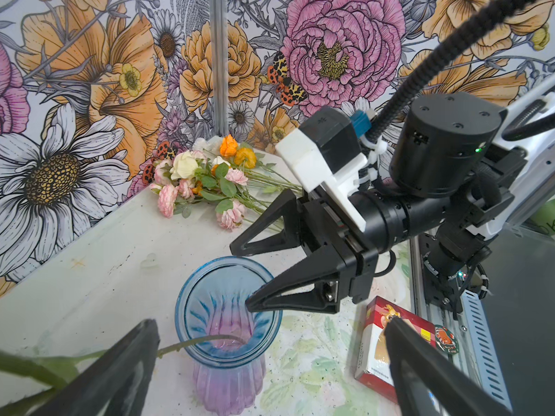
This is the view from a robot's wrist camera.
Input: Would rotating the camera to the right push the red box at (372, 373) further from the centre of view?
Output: no
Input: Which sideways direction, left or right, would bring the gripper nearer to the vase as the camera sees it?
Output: left
